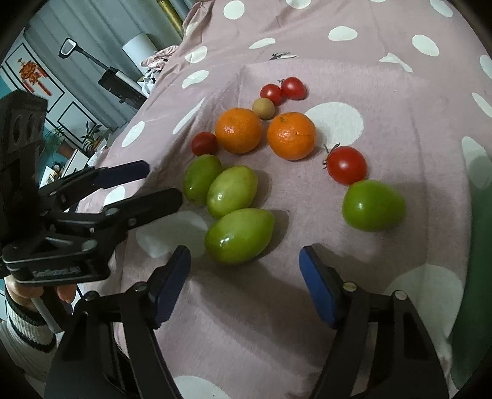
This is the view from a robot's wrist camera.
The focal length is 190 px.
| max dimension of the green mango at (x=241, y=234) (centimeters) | 4.9 |
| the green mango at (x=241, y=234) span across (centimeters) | 3.3 |
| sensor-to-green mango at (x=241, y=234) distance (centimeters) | 11.4 |
